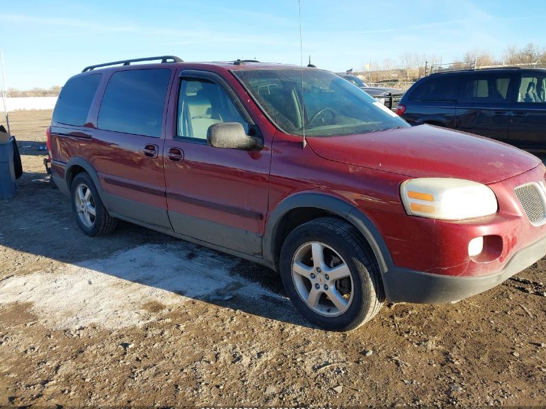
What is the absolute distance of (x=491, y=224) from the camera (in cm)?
271

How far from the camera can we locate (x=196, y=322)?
346 centimetres

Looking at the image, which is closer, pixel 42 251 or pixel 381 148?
pixel 381 148

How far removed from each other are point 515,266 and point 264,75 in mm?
2359

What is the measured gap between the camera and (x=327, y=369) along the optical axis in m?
2.85

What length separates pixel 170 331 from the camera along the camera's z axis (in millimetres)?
3351

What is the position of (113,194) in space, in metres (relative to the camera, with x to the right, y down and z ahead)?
(-1.62, -0.11, 4.93)

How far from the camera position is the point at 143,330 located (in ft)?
11.1

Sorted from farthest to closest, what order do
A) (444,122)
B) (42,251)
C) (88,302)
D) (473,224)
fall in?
1. (444,122)
2. (42,251)
3. (88,302)
4. (473,224)

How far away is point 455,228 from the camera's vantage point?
8.75 feet

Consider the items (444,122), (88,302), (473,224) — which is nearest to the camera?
(473,224)

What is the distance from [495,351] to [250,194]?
192 centimetres

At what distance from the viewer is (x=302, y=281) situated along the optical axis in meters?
3.39

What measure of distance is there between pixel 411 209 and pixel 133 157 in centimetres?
276

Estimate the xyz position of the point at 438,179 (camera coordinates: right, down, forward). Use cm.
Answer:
(96, -15, 278)

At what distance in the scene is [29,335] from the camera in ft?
11.1

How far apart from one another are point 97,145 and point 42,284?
1.51 meters

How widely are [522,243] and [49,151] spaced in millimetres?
5439

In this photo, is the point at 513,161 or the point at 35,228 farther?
the point at 35,228

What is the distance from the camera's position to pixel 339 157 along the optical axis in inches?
122

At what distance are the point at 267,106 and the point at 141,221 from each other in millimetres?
1896

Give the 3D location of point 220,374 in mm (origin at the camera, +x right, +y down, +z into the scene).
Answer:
(-312, 1001, 2855)

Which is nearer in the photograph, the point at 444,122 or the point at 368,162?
the point at 368,162
